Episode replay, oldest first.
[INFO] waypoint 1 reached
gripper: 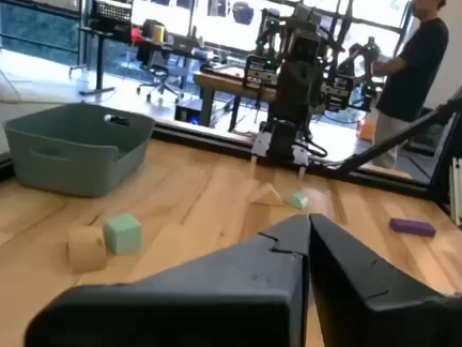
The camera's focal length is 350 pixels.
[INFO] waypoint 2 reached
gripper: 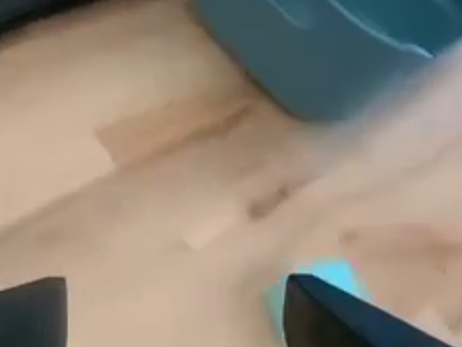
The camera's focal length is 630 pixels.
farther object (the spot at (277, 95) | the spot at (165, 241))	the spot at (277, 95)
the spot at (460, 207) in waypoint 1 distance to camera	0.6 m
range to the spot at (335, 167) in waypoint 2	0.3 m
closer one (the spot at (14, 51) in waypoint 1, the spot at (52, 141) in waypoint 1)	the spot at (52, 141) in waypoint 1
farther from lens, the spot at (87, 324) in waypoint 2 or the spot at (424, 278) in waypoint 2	the spot at (424, 278) in waypoint 2
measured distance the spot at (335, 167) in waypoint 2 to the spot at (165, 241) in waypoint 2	0.1 m
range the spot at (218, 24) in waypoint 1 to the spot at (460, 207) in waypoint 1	3.9 m
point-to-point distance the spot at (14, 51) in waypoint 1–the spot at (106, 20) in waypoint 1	1.4 m
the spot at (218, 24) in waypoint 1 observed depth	4.0 m
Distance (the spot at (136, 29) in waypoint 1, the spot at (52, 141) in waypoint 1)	4.3 m
